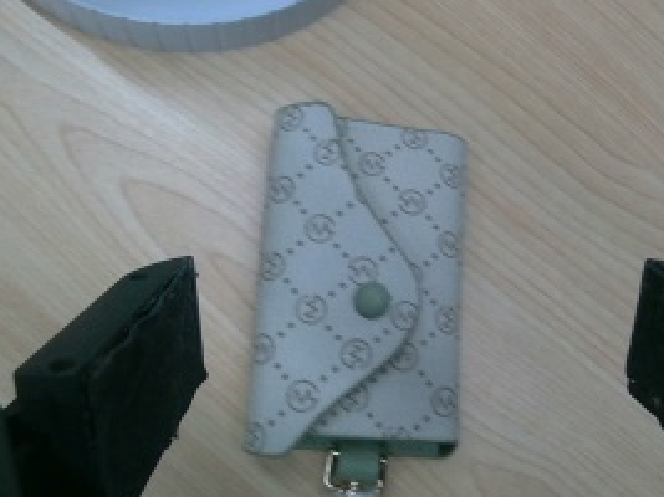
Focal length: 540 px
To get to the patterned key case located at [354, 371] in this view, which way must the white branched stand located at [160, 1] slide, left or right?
Right.

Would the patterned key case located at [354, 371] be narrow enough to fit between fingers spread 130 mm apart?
Yes.

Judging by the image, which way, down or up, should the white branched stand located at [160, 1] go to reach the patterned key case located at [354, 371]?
Down.

